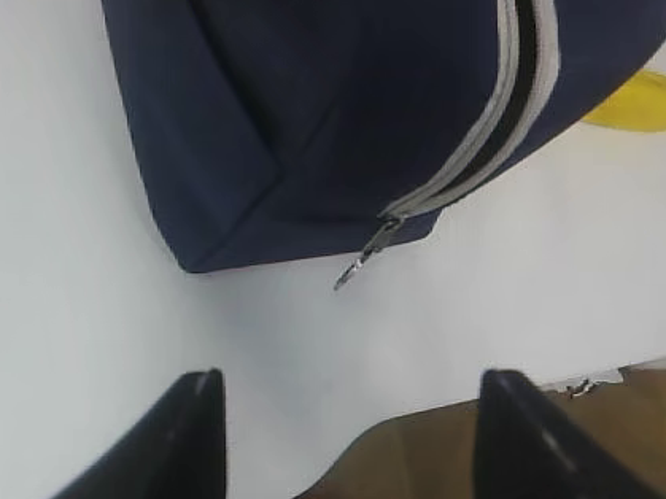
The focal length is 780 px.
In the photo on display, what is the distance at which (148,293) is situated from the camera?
36.6cm

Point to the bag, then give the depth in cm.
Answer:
(371, 40), 21.3 cm

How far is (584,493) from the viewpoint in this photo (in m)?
0.083

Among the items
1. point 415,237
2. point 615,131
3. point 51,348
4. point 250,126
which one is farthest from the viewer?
point 615,131

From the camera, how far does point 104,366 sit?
1.151ft

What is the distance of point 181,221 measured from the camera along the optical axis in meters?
0.341

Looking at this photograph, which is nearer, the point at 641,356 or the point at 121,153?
the point at 121,153

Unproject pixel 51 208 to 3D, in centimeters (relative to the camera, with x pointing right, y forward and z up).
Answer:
(-12.9, 36.1, 1.9)

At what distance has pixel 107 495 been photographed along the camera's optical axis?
0.083m

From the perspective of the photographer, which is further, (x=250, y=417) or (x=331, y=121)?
(x=250, y=417)

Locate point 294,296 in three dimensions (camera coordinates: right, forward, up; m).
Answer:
(-0.019, 0.393, -0.023)

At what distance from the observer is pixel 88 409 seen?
344 millimetres

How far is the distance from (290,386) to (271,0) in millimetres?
200

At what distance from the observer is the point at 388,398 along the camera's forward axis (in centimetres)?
39.6

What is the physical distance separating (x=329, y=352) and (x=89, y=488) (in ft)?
1.012

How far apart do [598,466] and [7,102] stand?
34.4cm

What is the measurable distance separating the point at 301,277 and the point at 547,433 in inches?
11.96

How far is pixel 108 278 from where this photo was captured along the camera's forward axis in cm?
36.2
